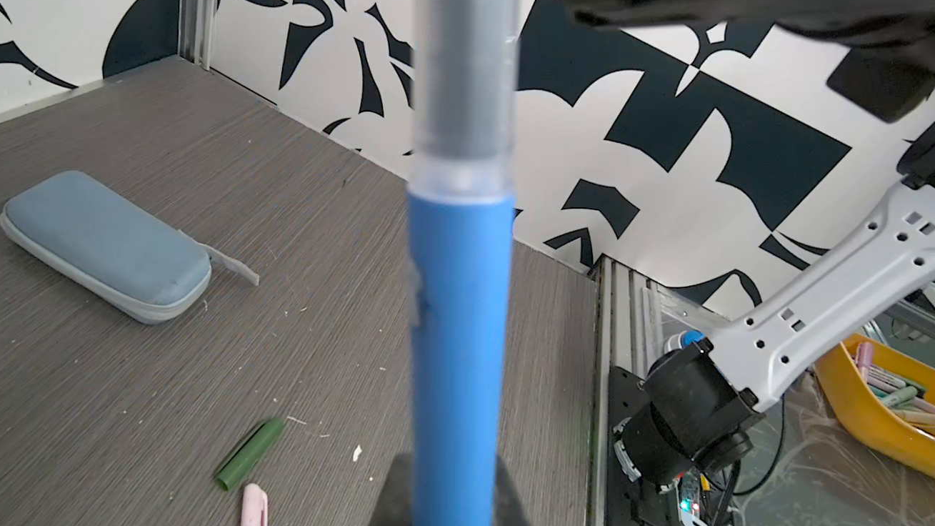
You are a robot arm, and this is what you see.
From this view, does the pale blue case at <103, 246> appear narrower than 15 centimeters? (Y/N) Y
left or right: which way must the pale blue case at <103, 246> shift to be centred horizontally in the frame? right
